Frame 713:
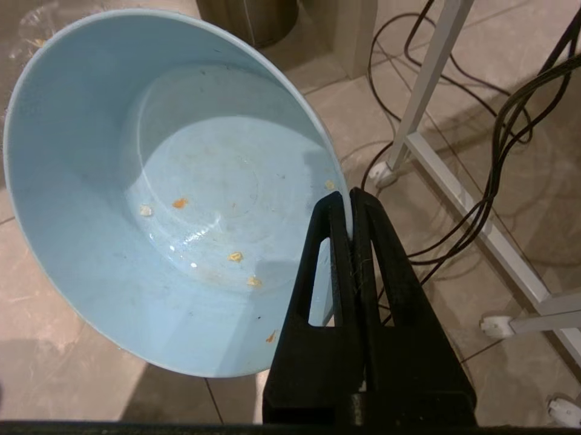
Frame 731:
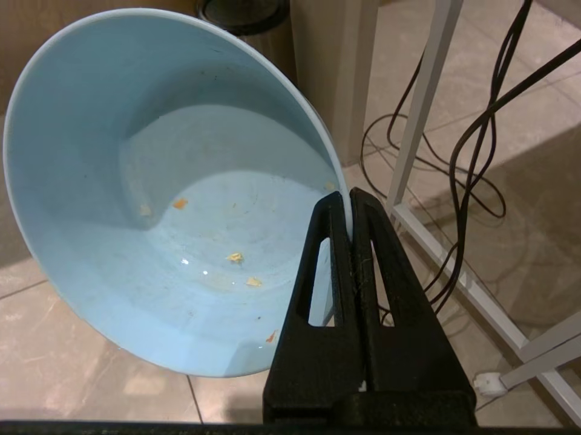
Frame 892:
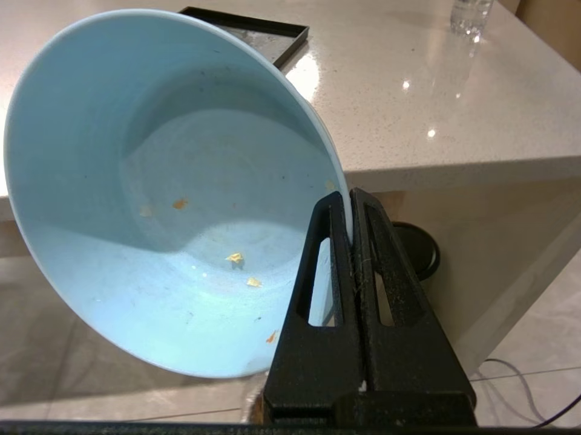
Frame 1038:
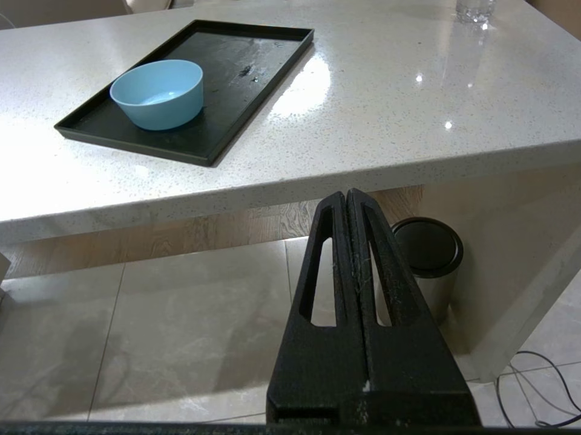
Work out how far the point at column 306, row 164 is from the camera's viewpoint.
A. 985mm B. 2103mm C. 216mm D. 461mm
D
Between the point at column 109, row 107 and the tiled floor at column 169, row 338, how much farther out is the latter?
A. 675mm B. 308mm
A
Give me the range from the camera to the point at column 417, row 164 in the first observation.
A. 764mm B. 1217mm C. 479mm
A
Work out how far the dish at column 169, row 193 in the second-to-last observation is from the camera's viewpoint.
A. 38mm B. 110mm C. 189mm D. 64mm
C
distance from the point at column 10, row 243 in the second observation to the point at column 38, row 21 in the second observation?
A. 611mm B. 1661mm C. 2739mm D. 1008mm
D
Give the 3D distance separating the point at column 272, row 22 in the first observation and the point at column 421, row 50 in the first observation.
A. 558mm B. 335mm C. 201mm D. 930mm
B
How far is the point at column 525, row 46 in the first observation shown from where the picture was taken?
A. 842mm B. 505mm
A
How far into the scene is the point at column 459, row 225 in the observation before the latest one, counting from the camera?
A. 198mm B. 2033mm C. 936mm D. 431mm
C
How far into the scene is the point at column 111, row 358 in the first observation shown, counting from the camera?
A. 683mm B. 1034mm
A
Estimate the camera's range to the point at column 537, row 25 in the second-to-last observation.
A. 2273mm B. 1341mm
A
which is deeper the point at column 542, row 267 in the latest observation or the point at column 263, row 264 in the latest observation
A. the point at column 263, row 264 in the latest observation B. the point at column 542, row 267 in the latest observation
A
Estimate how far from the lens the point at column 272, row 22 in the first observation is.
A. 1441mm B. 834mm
B
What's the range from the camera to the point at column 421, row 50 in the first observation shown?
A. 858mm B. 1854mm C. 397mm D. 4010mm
A
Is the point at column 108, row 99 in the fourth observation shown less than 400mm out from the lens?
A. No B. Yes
A
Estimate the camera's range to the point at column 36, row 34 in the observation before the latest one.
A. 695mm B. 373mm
A
